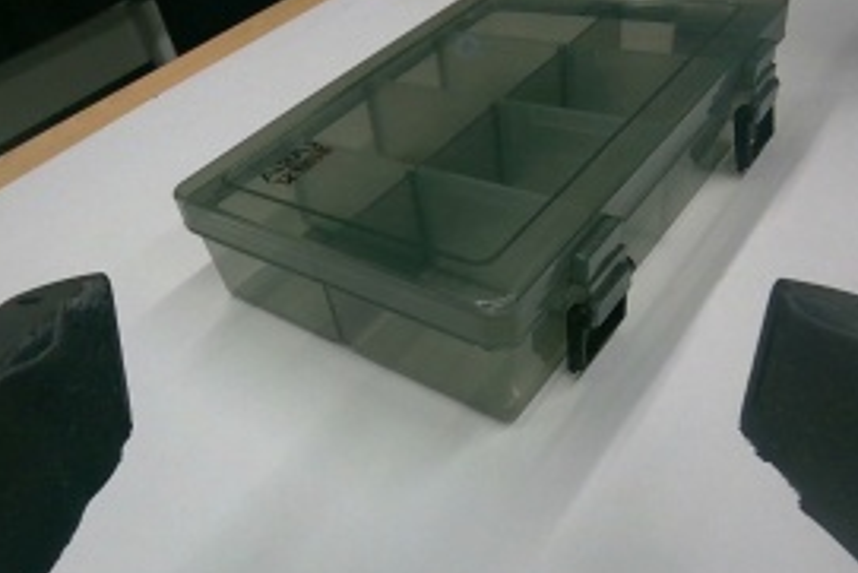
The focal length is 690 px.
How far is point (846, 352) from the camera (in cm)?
7.7
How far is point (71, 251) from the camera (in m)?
0.311
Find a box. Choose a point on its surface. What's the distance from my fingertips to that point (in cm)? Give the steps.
Where the fingertips would meet: pixel (416, 305), depth ≈ 10.8 cm
Box: pixel (492, 159), depth ≈ 25.1 cm
Forward = object depth - fingertip depth = 25.1 - 10.8 = 14.3 cm
Right of the fingertips ≈ 3.4 cm
Down from the fingertips ≈ -6.0 cm
Distance = √(forward² + right² + down²) = √(14.3² + 3.4² + (-6.0)²) = 15.9 cm
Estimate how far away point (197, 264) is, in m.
0.283
